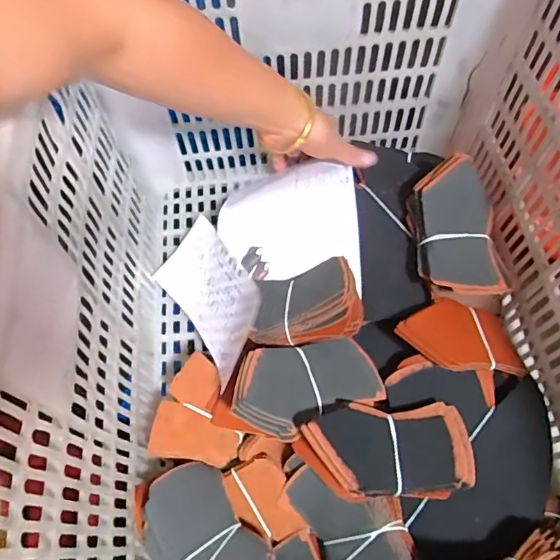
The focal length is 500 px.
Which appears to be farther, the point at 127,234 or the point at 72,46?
the point at 127,234

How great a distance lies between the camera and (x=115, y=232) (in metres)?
0.479

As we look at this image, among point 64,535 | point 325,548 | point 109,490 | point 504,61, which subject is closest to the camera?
point 64,535

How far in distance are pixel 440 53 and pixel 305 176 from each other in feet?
0.618

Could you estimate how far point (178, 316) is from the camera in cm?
56.3

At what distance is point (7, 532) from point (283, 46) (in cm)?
45.3

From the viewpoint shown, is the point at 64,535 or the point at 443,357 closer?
the point at 64,535

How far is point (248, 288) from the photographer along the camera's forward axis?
0.466m

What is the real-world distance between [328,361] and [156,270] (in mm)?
238

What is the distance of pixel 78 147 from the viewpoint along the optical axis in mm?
412

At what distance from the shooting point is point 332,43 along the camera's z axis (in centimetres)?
49.6

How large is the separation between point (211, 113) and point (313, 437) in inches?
11.09

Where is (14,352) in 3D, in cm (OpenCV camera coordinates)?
(-14.8, 4.0, 27.7)

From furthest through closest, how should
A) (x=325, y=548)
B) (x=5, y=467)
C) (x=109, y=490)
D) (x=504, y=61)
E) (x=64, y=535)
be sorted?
1. (x=504, y=61)
2. (x=325, y=548)
3. (x=109, y=490)
4. (x=64, y=535)
5. (x=5, y=467)

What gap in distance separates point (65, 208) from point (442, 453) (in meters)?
0.365

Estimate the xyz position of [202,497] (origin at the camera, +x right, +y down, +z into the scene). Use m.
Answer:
(-0.068, 0.190, 0.437)

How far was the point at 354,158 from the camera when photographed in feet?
1.776

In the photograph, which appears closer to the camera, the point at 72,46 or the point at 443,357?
the point at 72,46

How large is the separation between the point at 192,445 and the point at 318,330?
158 mm

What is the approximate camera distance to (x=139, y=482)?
0.453 metres

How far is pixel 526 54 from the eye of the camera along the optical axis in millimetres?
466

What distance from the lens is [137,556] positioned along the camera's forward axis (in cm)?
42.3

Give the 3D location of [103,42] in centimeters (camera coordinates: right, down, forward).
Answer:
(-10.7, -14.3, 29.9)
